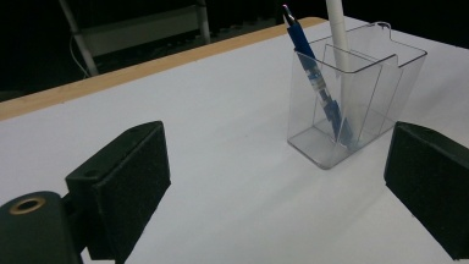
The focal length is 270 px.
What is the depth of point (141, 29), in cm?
166.4
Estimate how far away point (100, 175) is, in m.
0.064
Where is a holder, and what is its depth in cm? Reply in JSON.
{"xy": [369, 87], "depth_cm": 21.7}
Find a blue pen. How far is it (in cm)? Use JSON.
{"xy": [327, 103], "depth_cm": 21.9}
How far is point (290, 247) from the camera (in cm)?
20.2
